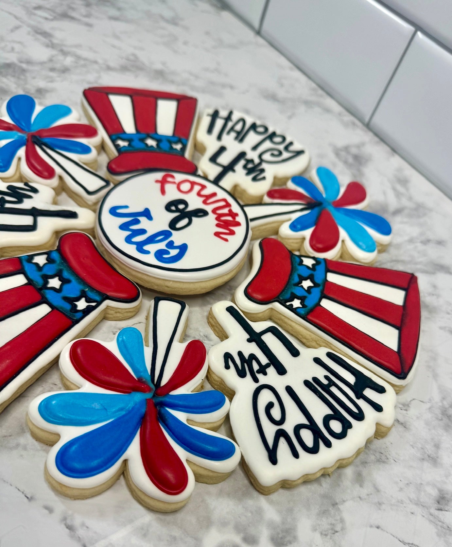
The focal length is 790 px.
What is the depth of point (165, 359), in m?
0.35
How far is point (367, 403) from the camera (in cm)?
35.7
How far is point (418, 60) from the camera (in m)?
0.47
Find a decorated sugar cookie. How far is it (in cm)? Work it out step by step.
Location: (136, 416)
Edges: (46, 463), (205, 373)
Apparent span = √((205 - 46)² + (463 - 373)²) = 183 px
True span ≈ 7.7 cm
Depth = focal length × true span / apparent span = 790 × 7.7 / 183 = 33.2 cm
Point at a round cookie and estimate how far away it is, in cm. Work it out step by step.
Location: (173, 232)
Edges: (98, 214), (247, 249)
Apparent span = √((247 - 98)² + (249 - 214)²) = 153 px
True span ≈ 7.6 cm
Depth = focal length × true span / apparent span = 790 × 7.6 / 153 = 39.2 cm
